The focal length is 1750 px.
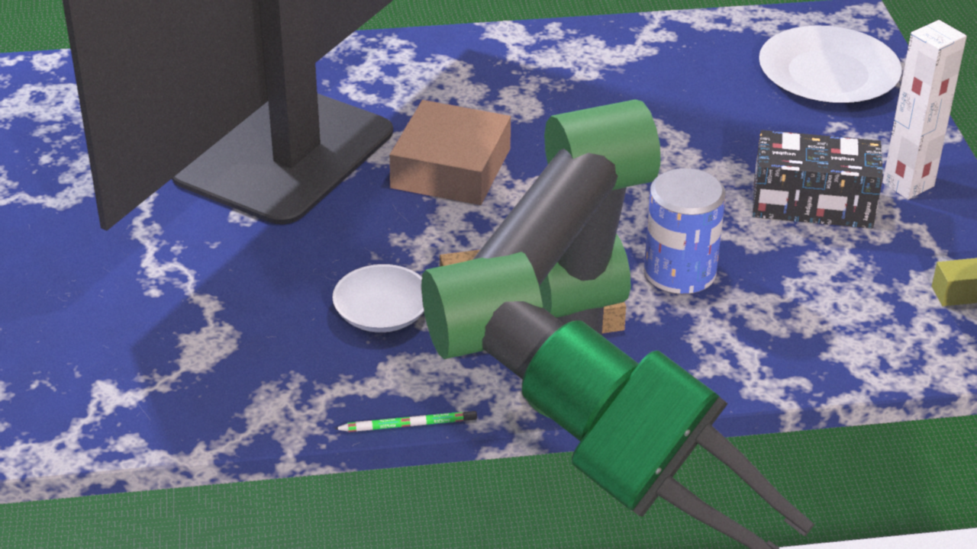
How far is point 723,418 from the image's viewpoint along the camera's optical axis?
163.4 cm

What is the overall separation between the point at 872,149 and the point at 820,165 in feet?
0.217

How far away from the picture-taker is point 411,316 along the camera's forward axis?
1.729 m

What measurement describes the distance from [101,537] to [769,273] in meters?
1.154

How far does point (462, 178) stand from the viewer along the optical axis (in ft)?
6.113

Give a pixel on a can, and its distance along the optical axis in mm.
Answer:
(684,230), 1711 mm

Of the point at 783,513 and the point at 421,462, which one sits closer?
the point at 783,513

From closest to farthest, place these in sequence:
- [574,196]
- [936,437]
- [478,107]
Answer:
[574,196]
[478,107]
[936,437]

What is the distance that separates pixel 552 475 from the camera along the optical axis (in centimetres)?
259.3

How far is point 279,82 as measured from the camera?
184.5 centimetres

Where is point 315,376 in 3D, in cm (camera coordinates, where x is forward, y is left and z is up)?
(167.0, 16.5, -9.7)

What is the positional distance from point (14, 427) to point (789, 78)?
3.236 feet

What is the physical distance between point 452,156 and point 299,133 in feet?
0.564

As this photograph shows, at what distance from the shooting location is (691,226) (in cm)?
170.7

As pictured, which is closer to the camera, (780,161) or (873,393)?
(873,393)

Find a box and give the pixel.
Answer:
(923, 108)

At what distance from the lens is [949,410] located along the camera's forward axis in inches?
65.74

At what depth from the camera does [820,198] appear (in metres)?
1.838

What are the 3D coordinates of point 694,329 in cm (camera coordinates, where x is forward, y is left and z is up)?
(172.8, -20.4, -5.4)
